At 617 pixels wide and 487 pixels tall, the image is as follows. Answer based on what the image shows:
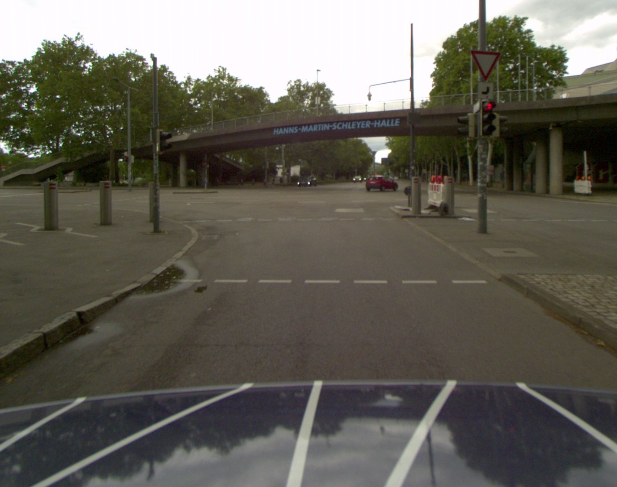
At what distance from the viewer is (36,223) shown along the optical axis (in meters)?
13.1

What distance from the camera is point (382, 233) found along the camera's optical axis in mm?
10775

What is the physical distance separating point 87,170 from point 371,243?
54.4 meters

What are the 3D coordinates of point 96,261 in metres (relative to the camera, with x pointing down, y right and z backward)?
(0.30, -4.10, -7.91)

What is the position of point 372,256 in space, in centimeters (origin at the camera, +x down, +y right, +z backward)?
(22, 132, -810)

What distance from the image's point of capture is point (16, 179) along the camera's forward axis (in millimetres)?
47189

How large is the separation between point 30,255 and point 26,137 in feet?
172

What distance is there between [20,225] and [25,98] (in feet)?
161

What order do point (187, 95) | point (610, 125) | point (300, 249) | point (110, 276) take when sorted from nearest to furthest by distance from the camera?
point (110, 276), point (300, 249), point (610, 125), point (187, 95)

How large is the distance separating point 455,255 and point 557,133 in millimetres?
26113

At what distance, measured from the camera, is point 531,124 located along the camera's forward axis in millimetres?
28159

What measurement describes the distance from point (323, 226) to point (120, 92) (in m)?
37.4

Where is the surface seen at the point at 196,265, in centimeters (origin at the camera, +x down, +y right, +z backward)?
(38, -217, -793)

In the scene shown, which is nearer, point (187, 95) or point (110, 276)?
point (110, 276)

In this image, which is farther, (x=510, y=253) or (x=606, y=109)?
(x=606, y=109)

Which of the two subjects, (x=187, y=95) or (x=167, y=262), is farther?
(x=187, y=95)

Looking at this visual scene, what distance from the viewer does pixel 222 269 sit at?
7470 millimetres

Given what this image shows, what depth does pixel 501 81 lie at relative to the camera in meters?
40.3

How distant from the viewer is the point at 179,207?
19845 millimetres

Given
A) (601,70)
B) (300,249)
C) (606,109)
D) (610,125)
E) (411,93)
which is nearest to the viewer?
(300,249)

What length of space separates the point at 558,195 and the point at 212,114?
39.7 m

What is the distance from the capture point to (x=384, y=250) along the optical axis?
28.5 ft

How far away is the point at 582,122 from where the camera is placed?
25633mm
